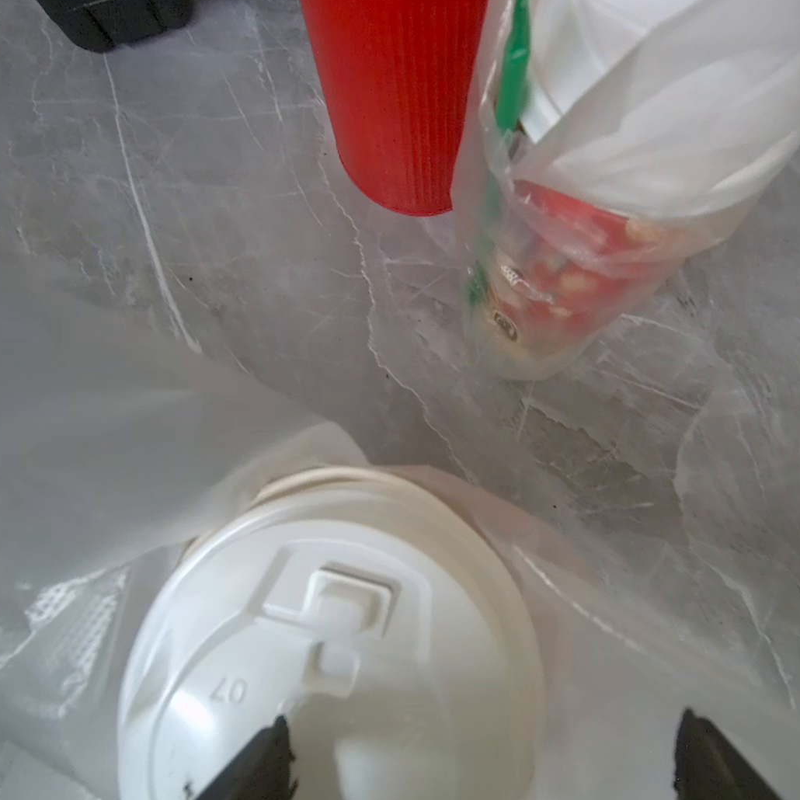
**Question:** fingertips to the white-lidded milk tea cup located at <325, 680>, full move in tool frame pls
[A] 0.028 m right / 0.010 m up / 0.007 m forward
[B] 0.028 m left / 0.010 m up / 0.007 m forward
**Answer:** B

